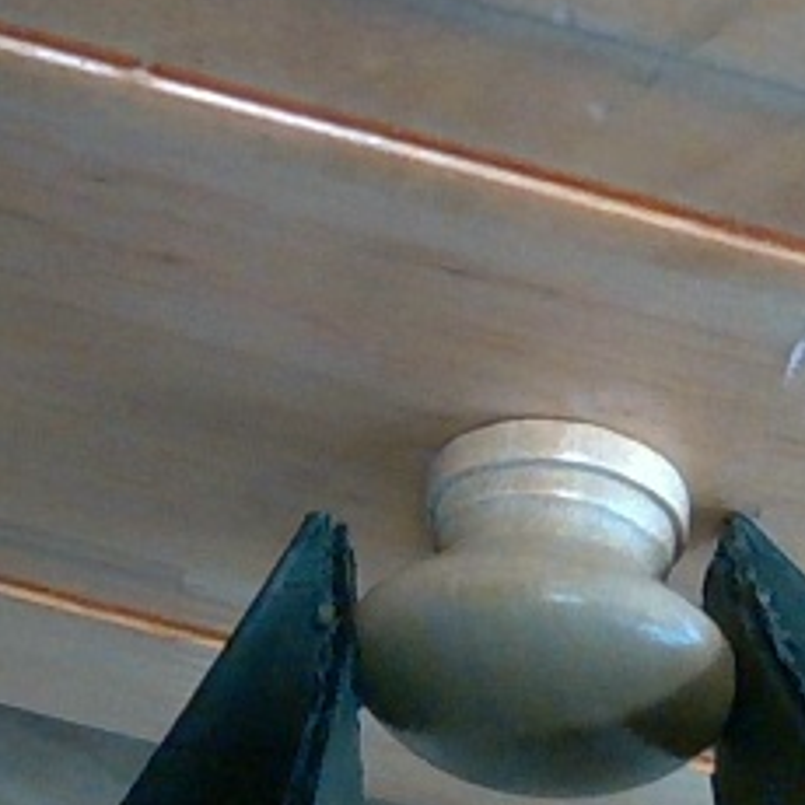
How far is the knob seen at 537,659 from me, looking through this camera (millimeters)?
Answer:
83 mm
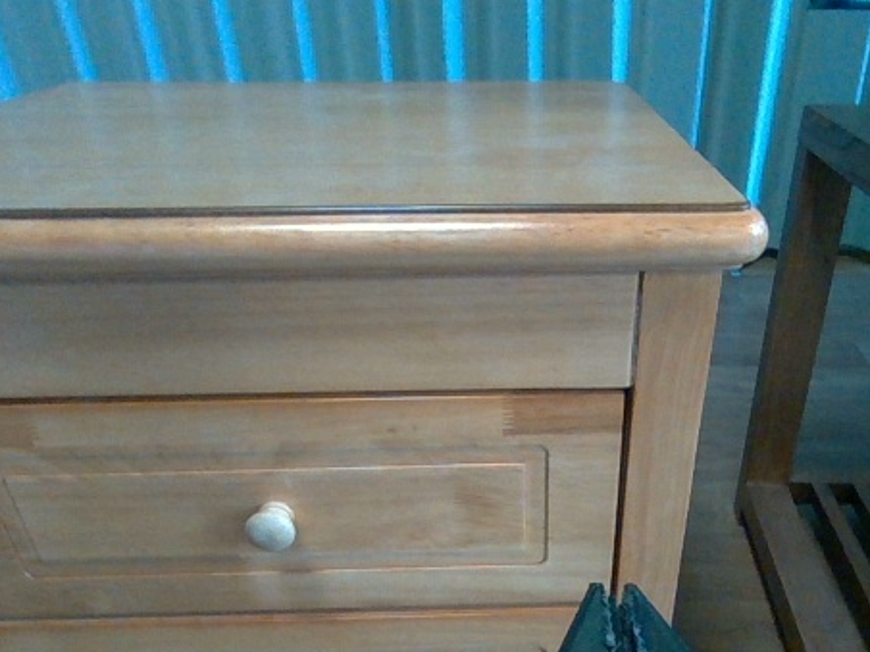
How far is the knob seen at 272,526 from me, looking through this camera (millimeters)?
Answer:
394 mm
